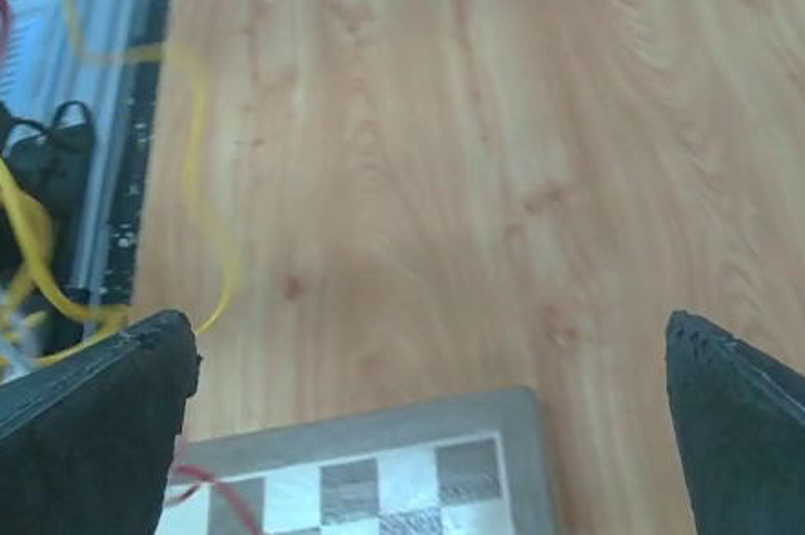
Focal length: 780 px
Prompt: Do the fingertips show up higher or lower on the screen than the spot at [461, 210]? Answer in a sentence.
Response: In the camera image, the fingertips appear lower than the spot at [461, 210].

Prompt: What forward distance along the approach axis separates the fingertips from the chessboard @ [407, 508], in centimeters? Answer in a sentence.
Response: Ignoring sideways offset, the chessboard @ [407, 508] is ahead of the fingertips along the gripper's axis by 6.1 centimeters.

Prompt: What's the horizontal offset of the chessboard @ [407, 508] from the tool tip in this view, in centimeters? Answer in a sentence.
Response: The off-center distance of the chessboard @ [407, 508] from the gripper centerline is 1.8 centimeters to the left.

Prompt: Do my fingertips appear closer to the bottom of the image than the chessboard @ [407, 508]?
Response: No.

